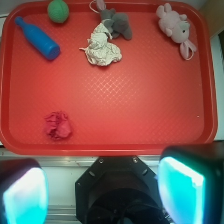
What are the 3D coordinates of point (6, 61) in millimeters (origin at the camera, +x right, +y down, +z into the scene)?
(-201, -97, 275)

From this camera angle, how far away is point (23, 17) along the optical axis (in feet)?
0.956

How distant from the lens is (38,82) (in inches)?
11.21

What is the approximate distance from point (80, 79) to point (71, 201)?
23.1 cm

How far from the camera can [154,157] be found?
281 millimetres

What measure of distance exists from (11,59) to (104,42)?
0.185 metres

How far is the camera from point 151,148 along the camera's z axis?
27.3cm

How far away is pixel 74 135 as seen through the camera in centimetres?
27.9

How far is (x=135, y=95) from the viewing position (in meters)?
0.292

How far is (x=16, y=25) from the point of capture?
0.948 ft

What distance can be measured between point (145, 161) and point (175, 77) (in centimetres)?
16.9

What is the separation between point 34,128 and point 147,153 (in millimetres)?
211

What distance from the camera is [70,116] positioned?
0.925 feet

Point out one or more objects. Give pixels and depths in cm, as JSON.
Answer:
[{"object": "crumpled white paper wad", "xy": [101, 48], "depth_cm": 27.5}, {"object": "grey plush toy", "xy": [116, 22], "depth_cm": 27.7}]

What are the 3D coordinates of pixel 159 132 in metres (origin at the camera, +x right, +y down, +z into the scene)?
(0.087, 0.039, 0.289)
